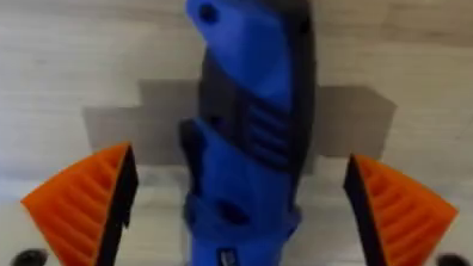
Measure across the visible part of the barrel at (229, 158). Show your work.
Real size ≈ 5.2 cm
Opposite edges: (186, 156), (305, 164)
Apparent size = √((305 − 186)² + (164 − 156)²) = 119 px
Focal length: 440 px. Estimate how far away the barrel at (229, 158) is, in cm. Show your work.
Distance = focal length × real size ÷ apparent size = 440 × 5.2 ÷ 119 = 19.2 cm
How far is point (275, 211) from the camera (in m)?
0.195
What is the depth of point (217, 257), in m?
0.204
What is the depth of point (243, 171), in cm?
18.0
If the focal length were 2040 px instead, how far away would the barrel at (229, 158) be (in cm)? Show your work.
Distance = focal length × real size ÷ apparent size = 2040 × 5.2 ÷ 119 = 89.1 cm
